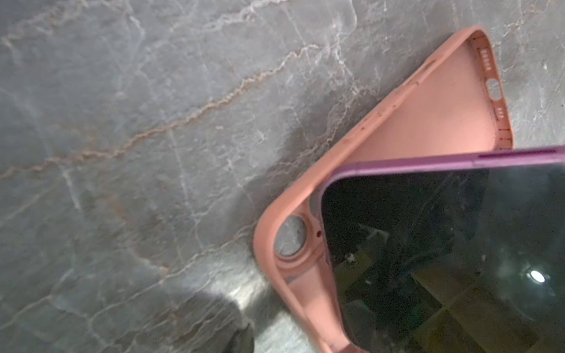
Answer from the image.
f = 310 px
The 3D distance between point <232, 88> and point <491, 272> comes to 4 inches.
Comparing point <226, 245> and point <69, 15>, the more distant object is point <226, 245>.
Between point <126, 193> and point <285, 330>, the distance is 3 inches.
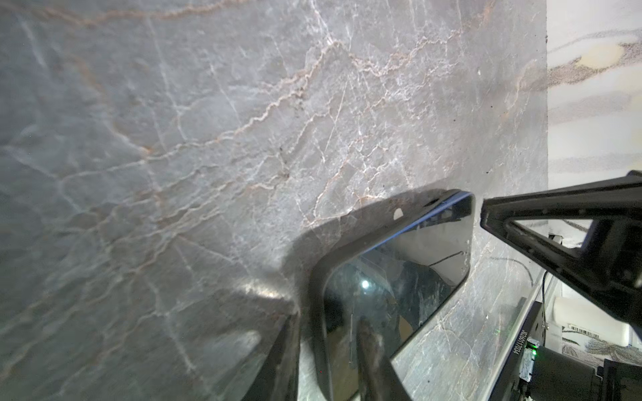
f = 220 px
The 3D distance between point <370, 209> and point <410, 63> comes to 4 inches.
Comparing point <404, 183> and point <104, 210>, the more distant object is point <404, 183>.
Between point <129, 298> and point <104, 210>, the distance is 1 inch.
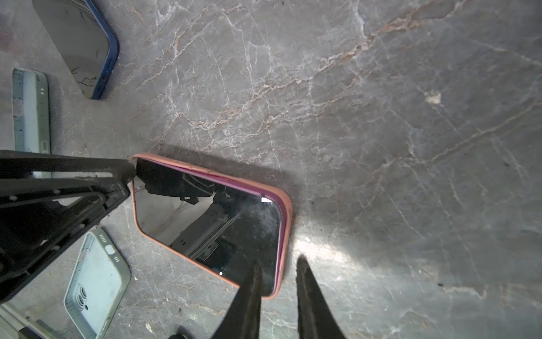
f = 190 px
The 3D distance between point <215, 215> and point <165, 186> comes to 2 inches.
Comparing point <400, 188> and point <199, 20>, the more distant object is point <199, 20>.
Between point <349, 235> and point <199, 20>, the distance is 7 inches.
